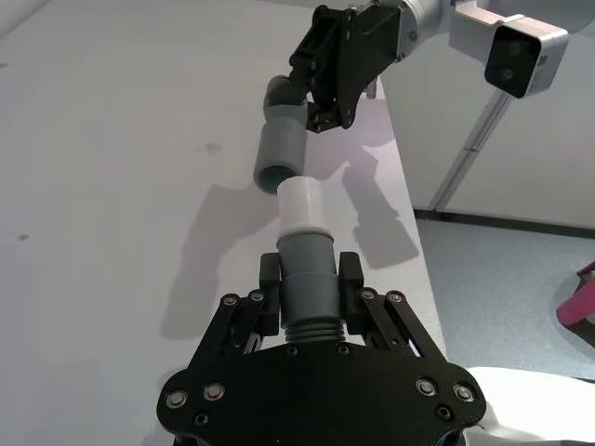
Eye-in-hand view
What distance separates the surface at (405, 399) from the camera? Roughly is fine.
roughly 10 centimeters

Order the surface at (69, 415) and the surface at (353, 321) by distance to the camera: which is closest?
the surface at (353, 321)

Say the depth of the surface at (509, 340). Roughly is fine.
roughly 106 centimeters

